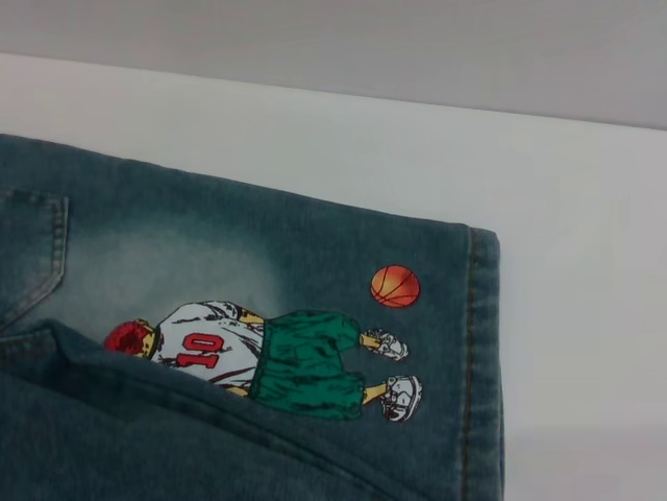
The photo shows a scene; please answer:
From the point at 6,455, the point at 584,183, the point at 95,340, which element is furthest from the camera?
the point at 584,183

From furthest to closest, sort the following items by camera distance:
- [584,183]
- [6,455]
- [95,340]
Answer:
1. [584,183]
2. [95,340]
3. [6,455]

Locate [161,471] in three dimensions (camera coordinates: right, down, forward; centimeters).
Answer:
(-7.7, 9.5, 27.5)

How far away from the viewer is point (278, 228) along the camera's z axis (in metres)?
0.376

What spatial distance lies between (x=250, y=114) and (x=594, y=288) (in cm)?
25.9

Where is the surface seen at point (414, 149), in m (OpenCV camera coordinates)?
(0.050, -0.070, 0.432)

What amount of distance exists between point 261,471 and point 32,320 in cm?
15.1

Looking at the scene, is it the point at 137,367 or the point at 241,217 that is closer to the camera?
the point at 137,367

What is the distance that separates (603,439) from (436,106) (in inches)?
10.05

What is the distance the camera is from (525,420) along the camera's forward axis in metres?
0.312

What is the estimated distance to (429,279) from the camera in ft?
1.163

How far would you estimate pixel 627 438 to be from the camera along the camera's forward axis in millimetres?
307

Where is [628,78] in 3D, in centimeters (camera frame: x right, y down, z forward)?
(18.6, -11.2, 41.1)

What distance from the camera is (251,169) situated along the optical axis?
0.420 m

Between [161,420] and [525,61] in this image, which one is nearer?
[161,420]

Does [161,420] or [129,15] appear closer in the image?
[161,420]

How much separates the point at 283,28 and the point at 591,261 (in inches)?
9.76

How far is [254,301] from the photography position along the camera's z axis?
1.141 feet

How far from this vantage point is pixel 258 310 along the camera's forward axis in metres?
0.344

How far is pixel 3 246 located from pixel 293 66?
0.736 feet

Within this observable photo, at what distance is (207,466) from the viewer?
0.278m

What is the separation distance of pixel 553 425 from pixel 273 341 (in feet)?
0.479

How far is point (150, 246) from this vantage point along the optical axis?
36.7cm
